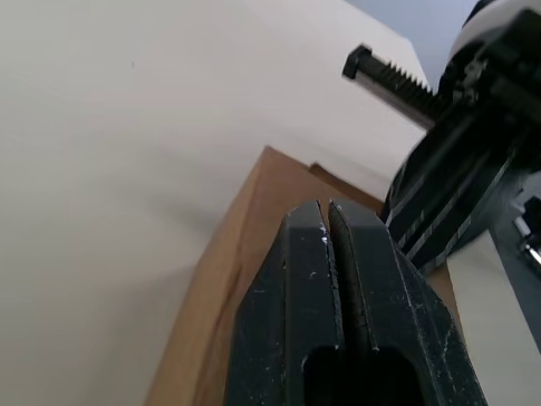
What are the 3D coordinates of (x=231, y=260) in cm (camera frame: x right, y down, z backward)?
(-0.9, 1.3, -10.2)

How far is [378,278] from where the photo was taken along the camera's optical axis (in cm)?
6.5

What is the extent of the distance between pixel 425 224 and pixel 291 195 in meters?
0.035

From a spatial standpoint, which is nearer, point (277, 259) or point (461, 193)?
point (277, 259)

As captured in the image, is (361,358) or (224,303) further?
(224,303)

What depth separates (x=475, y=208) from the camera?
0.115 m

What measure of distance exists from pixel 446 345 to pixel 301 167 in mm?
73

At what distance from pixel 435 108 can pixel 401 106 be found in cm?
1.4

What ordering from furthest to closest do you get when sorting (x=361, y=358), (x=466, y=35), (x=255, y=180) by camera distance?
1. (x=466, y=35)
2. (x=255, y=180)
3. (x=361, y=358)

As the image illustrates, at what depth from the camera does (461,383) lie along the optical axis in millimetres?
55

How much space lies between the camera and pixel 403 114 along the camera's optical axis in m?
0.165

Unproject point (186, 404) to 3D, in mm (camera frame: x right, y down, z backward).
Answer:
(-16, 37, -84)

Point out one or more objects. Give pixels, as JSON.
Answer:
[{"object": "box", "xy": [218, 280]}]

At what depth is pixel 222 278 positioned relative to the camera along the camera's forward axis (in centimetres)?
9.9

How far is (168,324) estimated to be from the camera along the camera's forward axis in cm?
14.3

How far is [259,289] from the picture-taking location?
0.068 m

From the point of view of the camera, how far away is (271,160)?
0.409 ft

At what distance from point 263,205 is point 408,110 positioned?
7.9 cm
